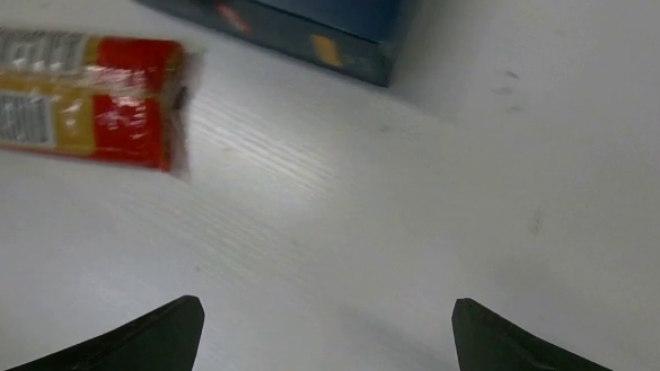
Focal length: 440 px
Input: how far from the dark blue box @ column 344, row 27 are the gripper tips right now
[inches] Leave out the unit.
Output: 5.9
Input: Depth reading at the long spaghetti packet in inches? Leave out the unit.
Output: 11.1
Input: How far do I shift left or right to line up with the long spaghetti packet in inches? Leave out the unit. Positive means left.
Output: 6.6
